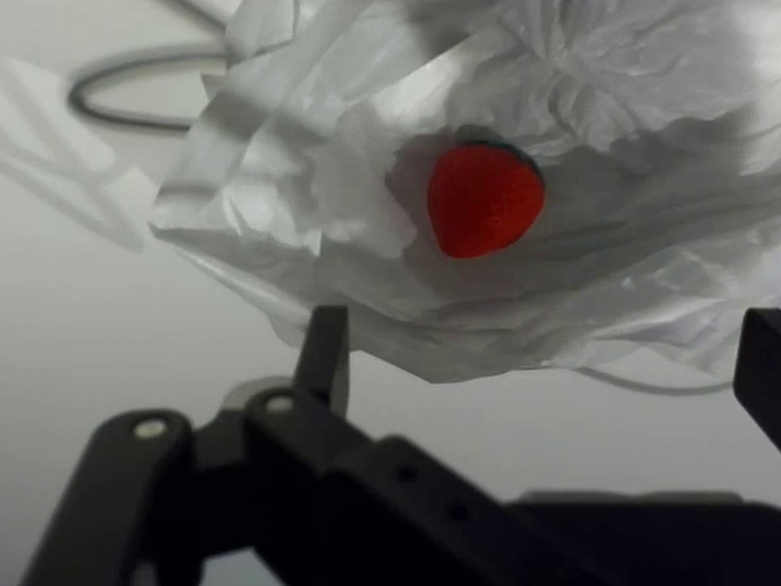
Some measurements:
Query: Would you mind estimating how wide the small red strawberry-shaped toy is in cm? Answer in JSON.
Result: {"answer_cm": 4.5}
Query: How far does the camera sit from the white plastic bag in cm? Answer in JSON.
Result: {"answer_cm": 26.5}
